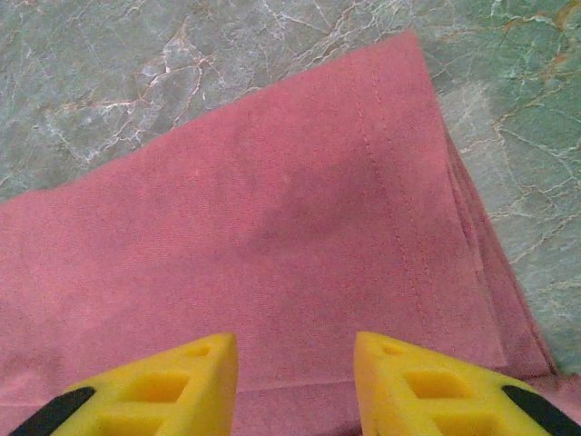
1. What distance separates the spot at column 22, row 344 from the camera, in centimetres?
Maybe 17.0 cm.
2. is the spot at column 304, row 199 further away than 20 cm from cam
Nope
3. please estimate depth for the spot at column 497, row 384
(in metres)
Looks like 0.063 m.
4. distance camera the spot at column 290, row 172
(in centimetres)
Looks like 11.9 cm.
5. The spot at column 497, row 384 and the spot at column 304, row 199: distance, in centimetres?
roughly 7.7 cm
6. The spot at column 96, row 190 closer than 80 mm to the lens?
Nope
